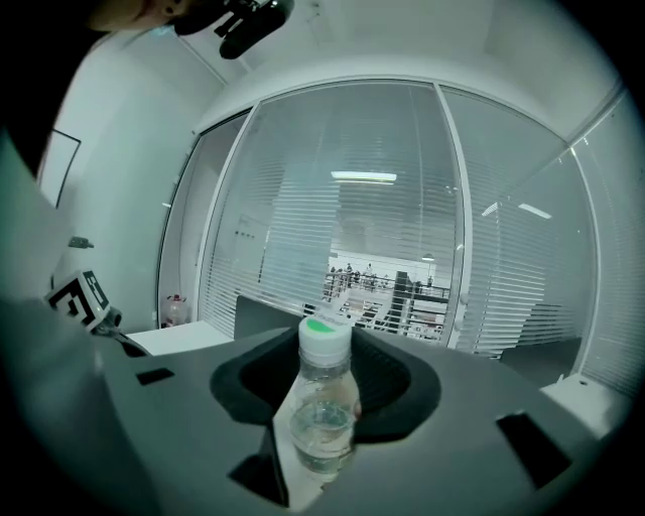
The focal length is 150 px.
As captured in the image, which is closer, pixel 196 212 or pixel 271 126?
pixel 271 126

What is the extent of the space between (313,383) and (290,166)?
32.10 inches

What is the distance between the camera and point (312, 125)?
688 mm

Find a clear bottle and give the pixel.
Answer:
(324, 417)

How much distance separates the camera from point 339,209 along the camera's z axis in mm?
604

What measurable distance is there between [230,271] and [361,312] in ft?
2.245

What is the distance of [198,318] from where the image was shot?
29.06 inches

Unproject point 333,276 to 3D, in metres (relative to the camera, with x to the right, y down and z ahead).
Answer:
(0.035, 0.094, 0.589)

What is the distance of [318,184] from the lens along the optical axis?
639 mm

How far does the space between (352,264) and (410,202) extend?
32.9 centimetres

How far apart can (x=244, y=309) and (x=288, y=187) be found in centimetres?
59.9

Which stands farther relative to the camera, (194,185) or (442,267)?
(194,185)

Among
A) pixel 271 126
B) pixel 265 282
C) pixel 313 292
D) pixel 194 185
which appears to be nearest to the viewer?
pixel 313 292

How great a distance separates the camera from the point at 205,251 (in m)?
0.775

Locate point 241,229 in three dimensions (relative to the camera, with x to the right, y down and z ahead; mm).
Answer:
(-441, -125, 746)

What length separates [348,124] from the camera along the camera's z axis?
62.9cm

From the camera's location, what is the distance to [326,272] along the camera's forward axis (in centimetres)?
59.9

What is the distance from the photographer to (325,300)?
58.8 centimetres
